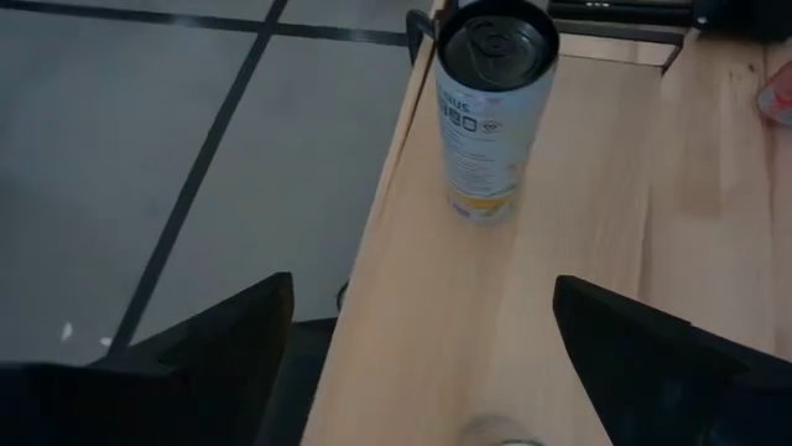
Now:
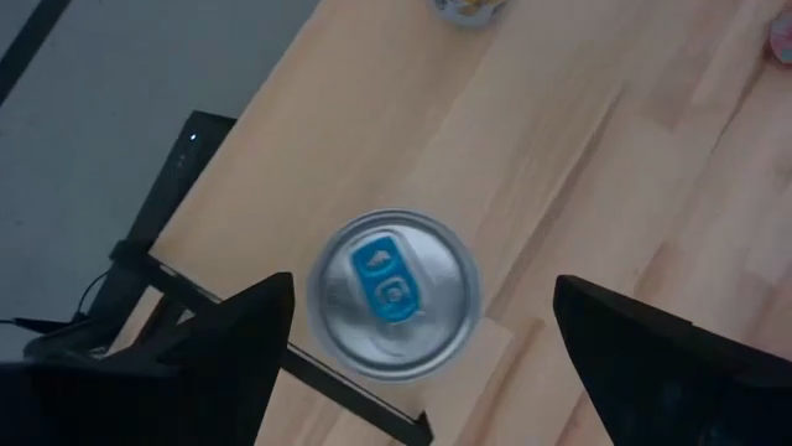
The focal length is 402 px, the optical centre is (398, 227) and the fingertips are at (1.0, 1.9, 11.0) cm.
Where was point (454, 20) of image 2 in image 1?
[481, 220]
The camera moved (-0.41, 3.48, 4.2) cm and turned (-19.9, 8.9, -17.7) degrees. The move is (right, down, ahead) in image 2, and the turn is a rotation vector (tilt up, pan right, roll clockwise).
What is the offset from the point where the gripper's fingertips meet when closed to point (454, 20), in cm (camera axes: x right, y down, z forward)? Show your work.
In image 1: (481, 220)
Lens distortion: small
With the camera's turn undone = (481, 220) rotated by (19.9, -8.9, 17.7) degrees = (441, 95)
Parallax in y = 95 - 20 = 75 px
Pixels from centre = 95 - 227 = -132 px
Depth = (focal length * move down - pixels from centre * move ahead) / parallax = (402 * 3.48 - (-132) * 4.2) / 75 = (1398.96 - (-554.4)) / 75 = 1953.36 / 75 = 26.0 cm
Right of the camera = (x - centre x) * depth / focal length = (454 - 398) * 26.0 / 402 = 3.6 cm
Down from the camera = (y - centre y) * depth / focal length = (20 - 227) * 26.0 / 402 = -13.4 cm
Offset = (right, down, depth) - fingertips = (3.6, -13.4, 26.0) - (1.0, 1.9, 11.0) = (2.6, -15.3, 15.0) cm
Between the fingers? no
